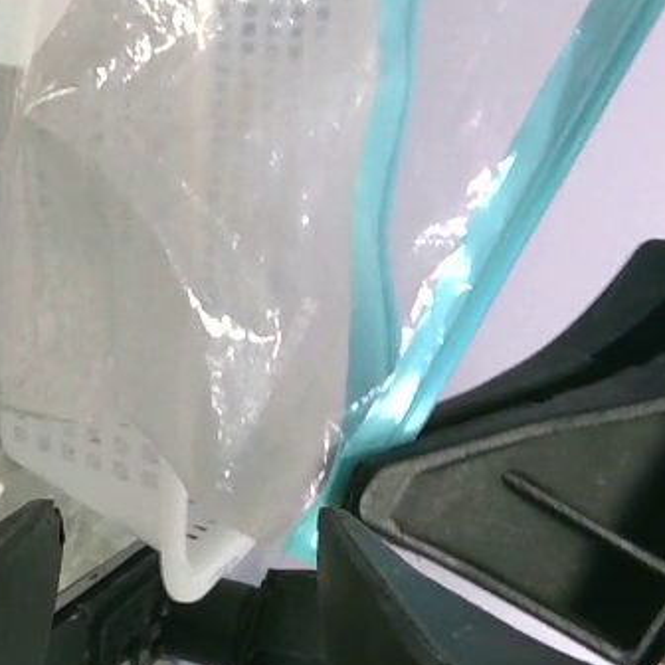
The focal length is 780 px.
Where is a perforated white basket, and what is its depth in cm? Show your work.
Location: (105, 464)
Edge pixels: (47, 420), (223, 573)
Size in the image = sqrt((223 - 47)**2 + (573 - 420)**2) = 233 px
Real size ~ 9.6 cm
Depth = focal length * real size / size in the image = 780 * 9.6 / 233 = 32.1 cm
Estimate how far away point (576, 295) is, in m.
0.678
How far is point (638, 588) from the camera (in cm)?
17.5
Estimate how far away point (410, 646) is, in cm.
8.2
